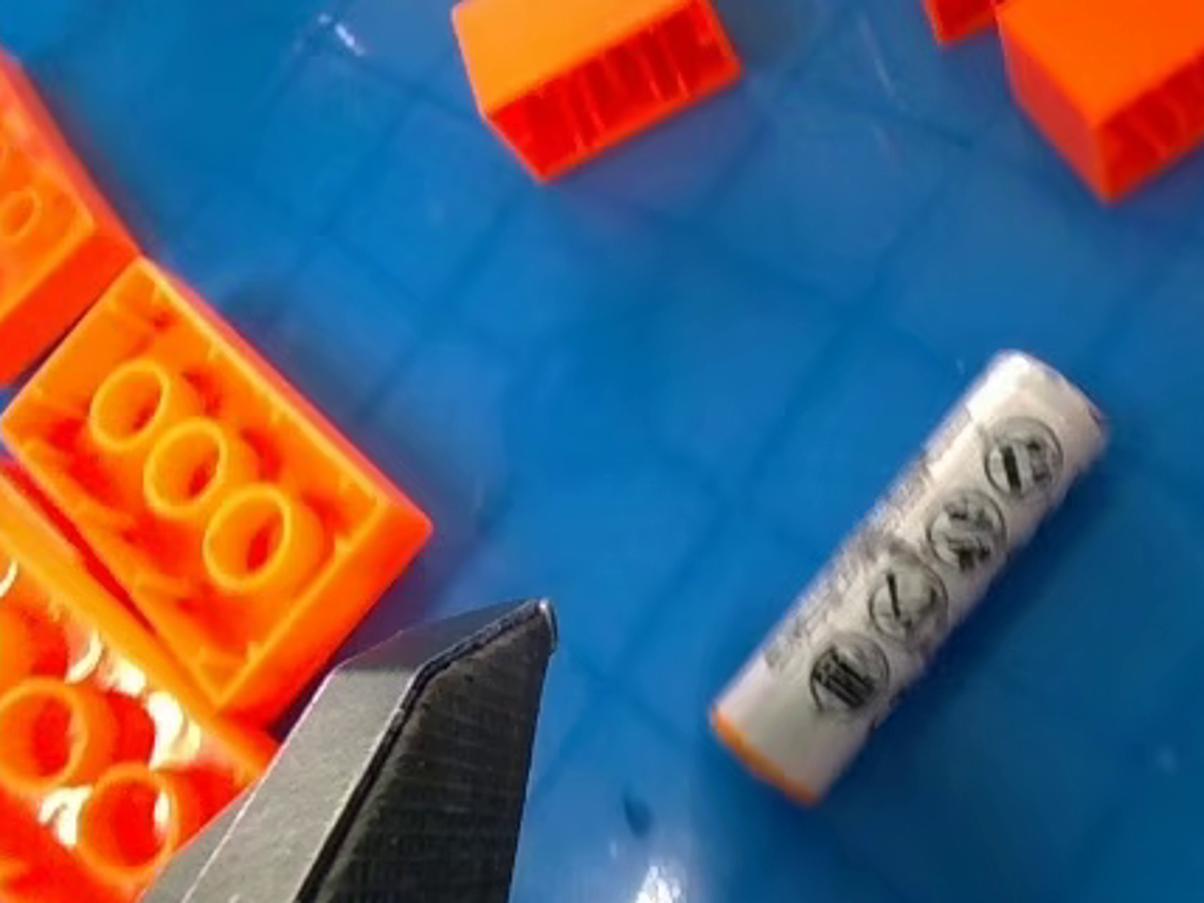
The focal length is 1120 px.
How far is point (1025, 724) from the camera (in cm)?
10.9
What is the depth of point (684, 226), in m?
0.139
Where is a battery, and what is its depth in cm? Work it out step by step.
Pixel: (862, 634)
Edges: (751, 770), (1067, 382)
Size in the image = sqrt((1067 - 751)**2 + (770 - 382)**2) = 500 px
Actual size ~ 4.9 cm
Depth = focal length * actual size / size in the image = 1120 * 4.9 / 500 = 11.0 cm
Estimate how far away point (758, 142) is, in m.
0.140
